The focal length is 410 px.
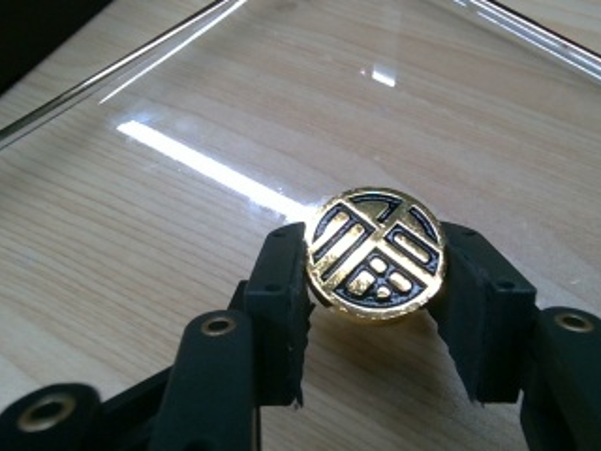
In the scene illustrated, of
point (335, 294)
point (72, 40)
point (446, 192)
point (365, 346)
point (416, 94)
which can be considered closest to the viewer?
point (335, 294)

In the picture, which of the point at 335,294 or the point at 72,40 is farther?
the point at 72,40

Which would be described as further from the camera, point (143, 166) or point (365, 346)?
point (143, 166)

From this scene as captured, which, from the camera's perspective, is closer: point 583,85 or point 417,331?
point 417,331

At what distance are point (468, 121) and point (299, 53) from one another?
0.076 metres

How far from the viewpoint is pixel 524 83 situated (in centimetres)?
15.1

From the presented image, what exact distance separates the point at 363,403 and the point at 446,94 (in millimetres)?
115

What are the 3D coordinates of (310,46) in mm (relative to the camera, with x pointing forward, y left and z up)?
(173, -5, 76)

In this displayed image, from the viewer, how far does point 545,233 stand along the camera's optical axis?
0.121 meters

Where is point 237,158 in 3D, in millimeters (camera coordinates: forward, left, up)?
(149, 22, 24)

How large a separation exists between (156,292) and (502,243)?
107mm

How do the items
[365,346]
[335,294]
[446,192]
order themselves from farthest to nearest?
1. [446,192]
2. [365,346]
3. [335,294]

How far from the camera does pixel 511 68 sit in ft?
0.511

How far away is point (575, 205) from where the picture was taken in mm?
125

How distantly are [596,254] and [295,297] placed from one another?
0.330ft

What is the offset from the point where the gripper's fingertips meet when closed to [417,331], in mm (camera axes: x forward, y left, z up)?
(1, -15, -23)

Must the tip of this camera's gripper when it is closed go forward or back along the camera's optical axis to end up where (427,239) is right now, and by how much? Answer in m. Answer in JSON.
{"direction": "back", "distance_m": 0.035}

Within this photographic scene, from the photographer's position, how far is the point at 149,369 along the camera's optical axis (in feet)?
0.383

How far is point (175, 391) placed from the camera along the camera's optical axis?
0.178 feet

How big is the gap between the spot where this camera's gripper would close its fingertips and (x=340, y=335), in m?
0.026

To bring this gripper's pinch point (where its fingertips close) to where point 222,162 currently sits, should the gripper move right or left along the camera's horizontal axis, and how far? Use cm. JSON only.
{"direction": "left", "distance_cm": 4.6}

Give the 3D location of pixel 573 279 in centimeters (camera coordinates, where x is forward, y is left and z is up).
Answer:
(11.4, -8.1, -1.6)

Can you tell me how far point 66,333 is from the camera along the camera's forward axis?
12.5cm

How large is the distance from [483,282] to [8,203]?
0.157 metres

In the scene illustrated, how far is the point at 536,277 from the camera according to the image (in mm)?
116

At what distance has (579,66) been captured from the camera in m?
0.152

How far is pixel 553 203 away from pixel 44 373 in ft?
0.529
